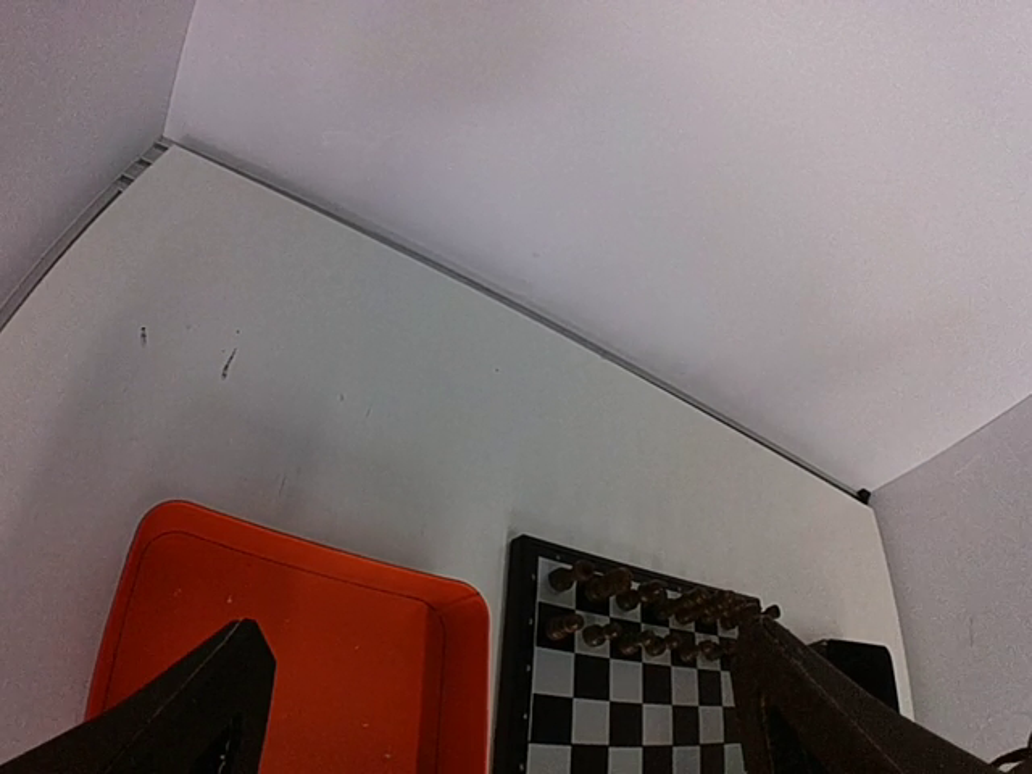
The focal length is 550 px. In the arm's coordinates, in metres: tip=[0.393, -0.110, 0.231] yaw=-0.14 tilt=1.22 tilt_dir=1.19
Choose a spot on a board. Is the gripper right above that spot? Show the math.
Board: at (628, 708)
Going straight down, the gripper lands at: (267, 710)
Gap right in the picture ≈ 0.236 m
Gap up in the picture ≈ 0.019 m
Picture right, in the arm's axes = (cos(yaw), sin(yaw)) = (cos(-0.14), sin(-0.14)) = (0.990, -0.140)
Picture up, in the arm's axes = (-sin(yaw), cos(yaw)) = (0.140, 0.990)
Move = gap right × picture right + gap up × picture up = 0.236 × (0.990, -0.140) + 0.019 × (0.140, 0.990) = (0.236, -0.014) m
Goal = tip + move = (0.393, -0.110) + (0.236, -0.014) = (0.629, -0.124) m
Distance to move = √(0.236² + (-0.014)²) = 0.236 m
Lined up (within 0.02 m)? 0.236 ≥ 0.02, so no
